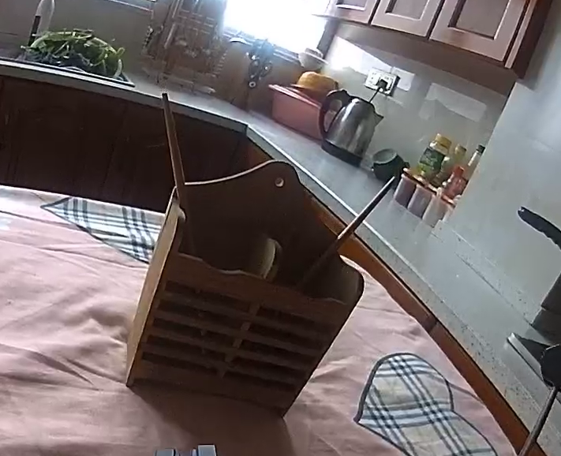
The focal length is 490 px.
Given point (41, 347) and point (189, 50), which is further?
point (189, 50)

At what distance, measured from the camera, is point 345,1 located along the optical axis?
1652 mm

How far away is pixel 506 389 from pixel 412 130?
121.7cm

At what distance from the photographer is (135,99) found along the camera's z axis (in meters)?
1.307

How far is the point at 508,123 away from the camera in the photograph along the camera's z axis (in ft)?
3.480

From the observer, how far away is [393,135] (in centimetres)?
173.2

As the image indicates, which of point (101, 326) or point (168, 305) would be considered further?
point (101, 326)

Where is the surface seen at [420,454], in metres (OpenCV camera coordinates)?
(0.144, 0.208, 0.423)

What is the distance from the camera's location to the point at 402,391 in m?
0.513

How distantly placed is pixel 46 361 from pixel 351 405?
288 mm

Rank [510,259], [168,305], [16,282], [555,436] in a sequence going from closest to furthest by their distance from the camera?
[168,305] < [16,282] < [555,436] < [510,259]

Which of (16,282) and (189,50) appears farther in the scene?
(189,50)

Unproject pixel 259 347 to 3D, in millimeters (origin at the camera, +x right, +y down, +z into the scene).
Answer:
(-15, 89, 358)

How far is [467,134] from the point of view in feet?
4.748

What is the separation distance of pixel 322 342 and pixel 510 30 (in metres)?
1.023

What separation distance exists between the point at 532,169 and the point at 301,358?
0.862m

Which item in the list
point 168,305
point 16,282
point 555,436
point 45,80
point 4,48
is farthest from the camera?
point 4,48

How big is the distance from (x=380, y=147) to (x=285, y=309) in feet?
4.926

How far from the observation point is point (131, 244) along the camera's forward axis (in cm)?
54.4

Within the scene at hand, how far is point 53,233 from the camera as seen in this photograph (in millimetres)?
494

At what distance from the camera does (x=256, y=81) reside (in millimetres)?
1815

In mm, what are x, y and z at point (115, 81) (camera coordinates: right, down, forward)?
(-454, -444, 1327)

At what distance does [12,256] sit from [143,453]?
24.9 centimetres
